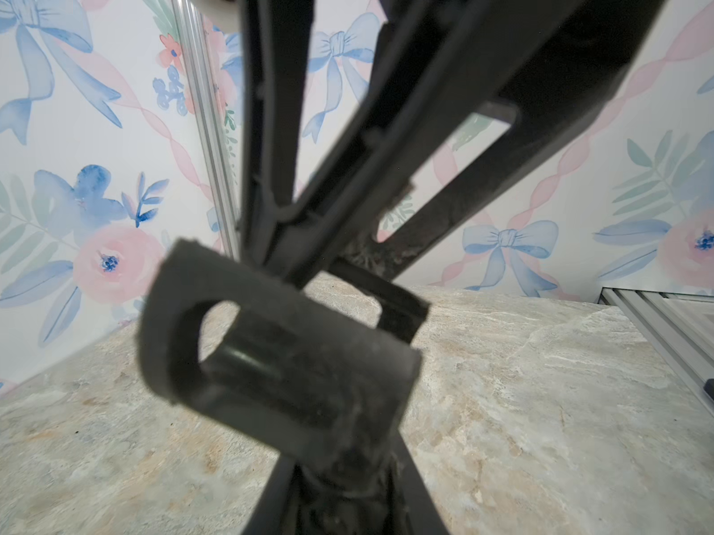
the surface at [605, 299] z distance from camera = 48.8 cm
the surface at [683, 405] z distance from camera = 29.2 cm
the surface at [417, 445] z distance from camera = 26.1 cm
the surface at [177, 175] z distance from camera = 55.8 cm
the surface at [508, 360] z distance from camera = 35.4 cm
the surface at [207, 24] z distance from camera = 54.5 cm
